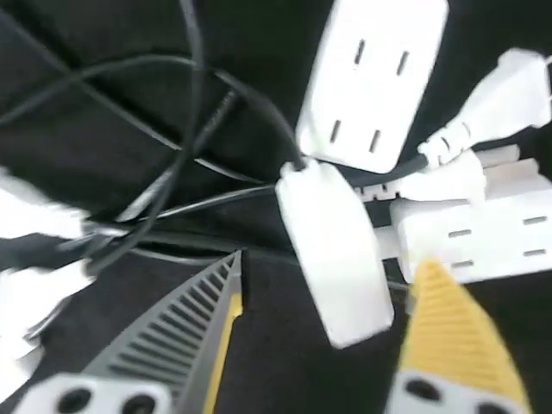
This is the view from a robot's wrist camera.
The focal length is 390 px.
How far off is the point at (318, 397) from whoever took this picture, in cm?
17.1 cm
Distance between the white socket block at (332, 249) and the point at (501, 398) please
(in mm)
47 mm
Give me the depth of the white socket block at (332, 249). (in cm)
10.4 cm
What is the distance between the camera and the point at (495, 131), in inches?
4.4 in
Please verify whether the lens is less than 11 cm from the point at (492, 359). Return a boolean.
true
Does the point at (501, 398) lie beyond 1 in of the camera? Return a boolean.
true
